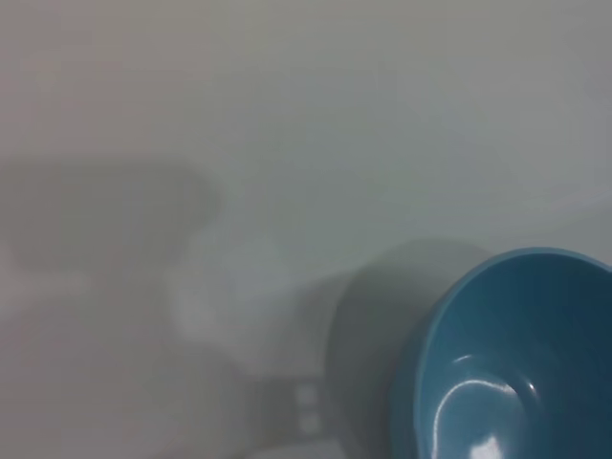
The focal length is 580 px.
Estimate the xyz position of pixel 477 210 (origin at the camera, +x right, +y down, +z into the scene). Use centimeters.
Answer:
(10.1, -1.2, 33.3)

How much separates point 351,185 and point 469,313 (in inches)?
3.56

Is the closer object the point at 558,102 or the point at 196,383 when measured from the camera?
the point at 196,383

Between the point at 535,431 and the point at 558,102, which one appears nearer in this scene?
the point at 535,431

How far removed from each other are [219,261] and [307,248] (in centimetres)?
4.5

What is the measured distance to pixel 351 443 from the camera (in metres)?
0.266

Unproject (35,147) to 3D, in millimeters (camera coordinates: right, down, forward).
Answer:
(-119, -38, 265)

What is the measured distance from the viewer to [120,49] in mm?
296

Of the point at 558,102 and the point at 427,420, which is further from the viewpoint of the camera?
the point at 558,102

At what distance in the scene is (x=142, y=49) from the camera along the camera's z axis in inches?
11.80

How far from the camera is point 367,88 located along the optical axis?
337mm

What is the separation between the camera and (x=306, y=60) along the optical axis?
0.330 meters

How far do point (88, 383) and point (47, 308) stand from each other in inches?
1.41

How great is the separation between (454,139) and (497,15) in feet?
0.356

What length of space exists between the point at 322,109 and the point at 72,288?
0.160 m

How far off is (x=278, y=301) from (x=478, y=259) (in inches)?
4.68

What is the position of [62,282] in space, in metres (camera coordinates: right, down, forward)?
(-0.101, 0.022, 0.249)

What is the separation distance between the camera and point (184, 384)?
0.825 ft

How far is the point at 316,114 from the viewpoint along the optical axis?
32.0cm

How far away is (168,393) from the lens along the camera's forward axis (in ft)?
0.816

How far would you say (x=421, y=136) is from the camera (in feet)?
1.109
